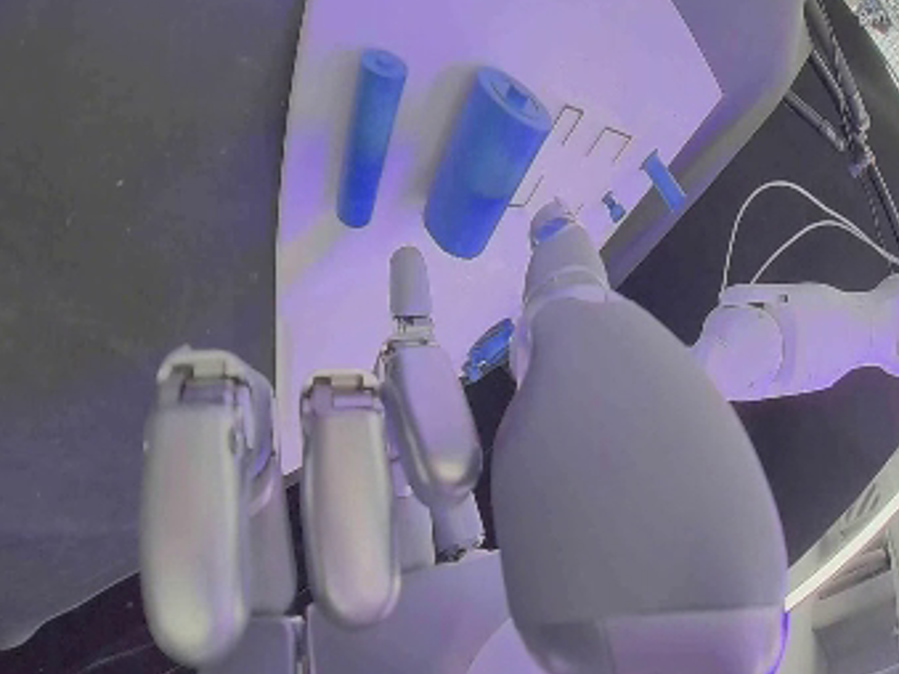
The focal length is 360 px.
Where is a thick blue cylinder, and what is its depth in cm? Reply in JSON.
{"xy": [483, 163], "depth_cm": 12.7}
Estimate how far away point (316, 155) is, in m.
0.106
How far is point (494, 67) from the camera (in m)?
0.125
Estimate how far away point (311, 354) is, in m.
0.192
